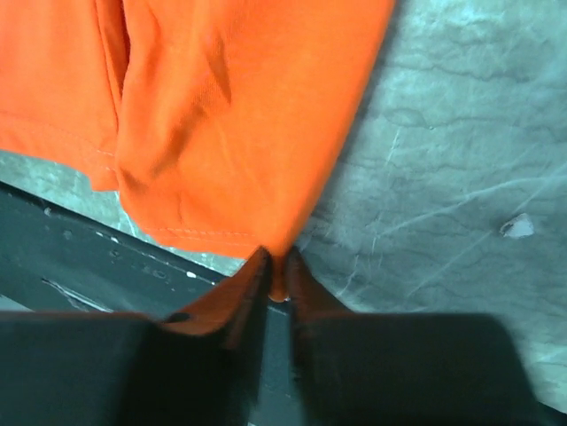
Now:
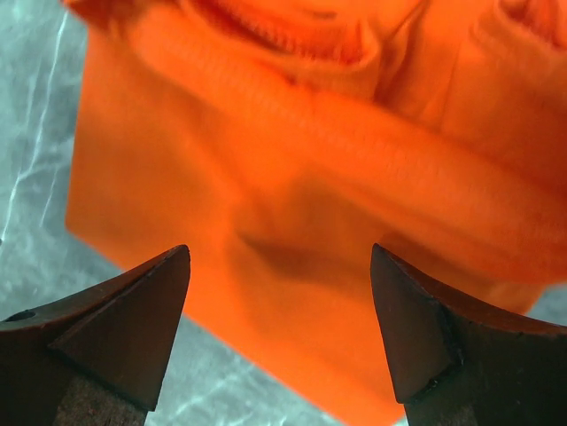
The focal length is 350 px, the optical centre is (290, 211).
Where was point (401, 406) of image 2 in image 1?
on the gripper
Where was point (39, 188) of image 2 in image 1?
out of view
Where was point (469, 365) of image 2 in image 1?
on the gripper
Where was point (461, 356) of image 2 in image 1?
on the gripper
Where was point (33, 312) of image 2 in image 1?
on the gripper
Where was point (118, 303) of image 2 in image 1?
on the gripper
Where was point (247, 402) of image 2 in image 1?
out of view
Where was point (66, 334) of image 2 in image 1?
on the gripper
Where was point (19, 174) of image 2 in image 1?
out of view
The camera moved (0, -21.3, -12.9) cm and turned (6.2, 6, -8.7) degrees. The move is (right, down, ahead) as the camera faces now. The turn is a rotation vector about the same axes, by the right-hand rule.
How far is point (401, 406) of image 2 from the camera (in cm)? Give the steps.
Match in image 1: it moves with the camera, so can't triangulate
Estimated depth ≈ 10.5 cm
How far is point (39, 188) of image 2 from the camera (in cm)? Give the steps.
Match in image 1: out of view, so can't triangulate
Estimated depth ≈ 24.1 cm
